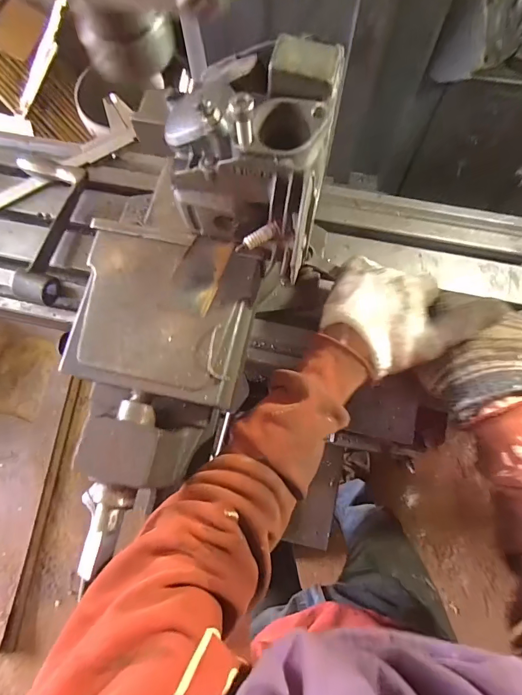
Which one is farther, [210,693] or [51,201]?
[51,201]

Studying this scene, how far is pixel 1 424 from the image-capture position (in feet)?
4.186

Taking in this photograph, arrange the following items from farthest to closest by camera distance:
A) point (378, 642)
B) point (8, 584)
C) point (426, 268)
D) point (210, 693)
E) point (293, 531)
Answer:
1. point (8, 584)
2. point (293, 531)
3. point (426, 268)
4. point (378, 642)
5. point (210, 693)

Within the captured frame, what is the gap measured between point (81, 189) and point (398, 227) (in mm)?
412

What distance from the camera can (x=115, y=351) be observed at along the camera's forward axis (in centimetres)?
30.3

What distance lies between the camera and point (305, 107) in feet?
0.743

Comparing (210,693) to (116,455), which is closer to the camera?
(210,693)

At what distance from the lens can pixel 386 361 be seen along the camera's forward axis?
341mm

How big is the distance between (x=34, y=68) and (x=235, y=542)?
1.587 metres

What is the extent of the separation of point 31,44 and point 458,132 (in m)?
1.355

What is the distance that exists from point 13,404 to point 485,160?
1498 millimetres

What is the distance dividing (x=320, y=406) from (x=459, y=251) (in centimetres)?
29.6

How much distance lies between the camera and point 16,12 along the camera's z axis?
3.751 feet

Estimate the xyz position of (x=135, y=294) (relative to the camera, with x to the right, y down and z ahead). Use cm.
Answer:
(-10.5, -4.5, 31.5)

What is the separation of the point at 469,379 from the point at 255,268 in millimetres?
208

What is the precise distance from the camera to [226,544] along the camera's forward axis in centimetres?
28.4

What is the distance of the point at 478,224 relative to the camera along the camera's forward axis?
46.5 centimetres

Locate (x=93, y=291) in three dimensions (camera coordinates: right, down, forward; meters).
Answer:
(-0.140, -0.047, 0.316)

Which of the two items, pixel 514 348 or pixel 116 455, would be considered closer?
pixel 116 455

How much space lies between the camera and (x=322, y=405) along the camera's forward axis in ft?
1.047

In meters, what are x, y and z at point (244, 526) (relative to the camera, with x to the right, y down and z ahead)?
(-0.013, 0.140, 0.296)

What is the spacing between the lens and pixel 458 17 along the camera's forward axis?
436 millimetres

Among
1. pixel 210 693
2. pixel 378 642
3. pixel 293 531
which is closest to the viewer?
pixel 210 693
